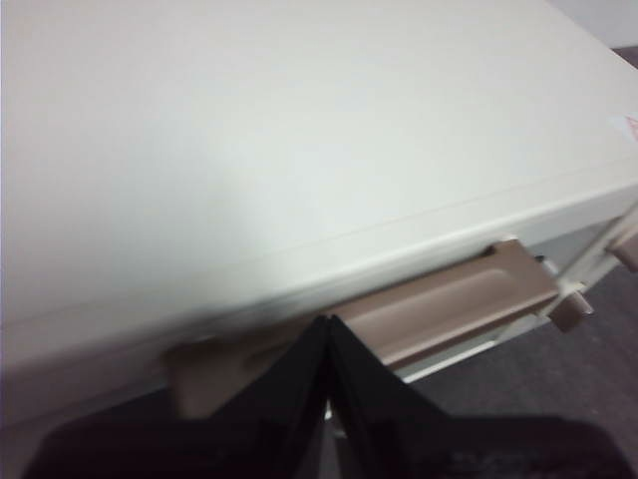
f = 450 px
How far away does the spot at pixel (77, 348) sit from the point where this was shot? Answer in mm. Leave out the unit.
109

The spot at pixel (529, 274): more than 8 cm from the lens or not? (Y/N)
Y

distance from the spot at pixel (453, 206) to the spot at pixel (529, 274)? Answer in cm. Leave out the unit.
3.7

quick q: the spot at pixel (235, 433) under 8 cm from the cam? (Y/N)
Y

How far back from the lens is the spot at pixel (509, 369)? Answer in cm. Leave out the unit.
35.4

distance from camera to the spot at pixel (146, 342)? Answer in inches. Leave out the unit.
4.6

